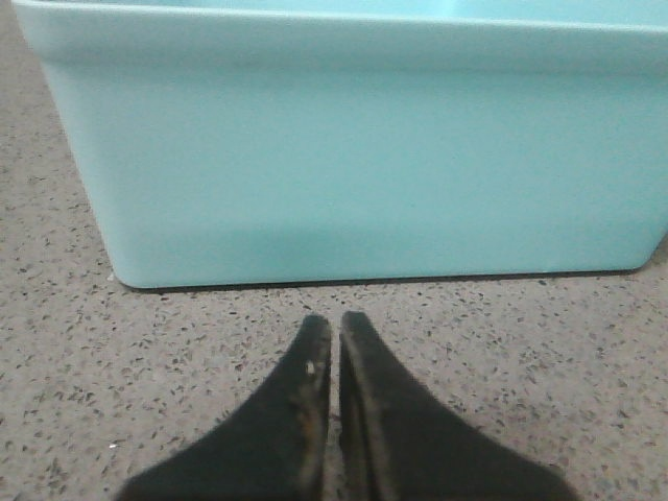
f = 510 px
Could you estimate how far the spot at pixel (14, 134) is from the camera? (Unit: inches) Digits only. 11.2
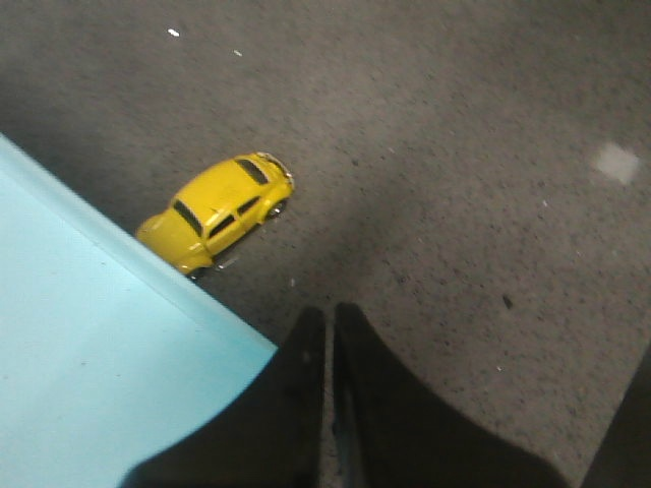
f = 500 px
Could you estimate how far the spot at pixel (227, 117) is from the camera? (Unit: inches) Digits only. 14.4
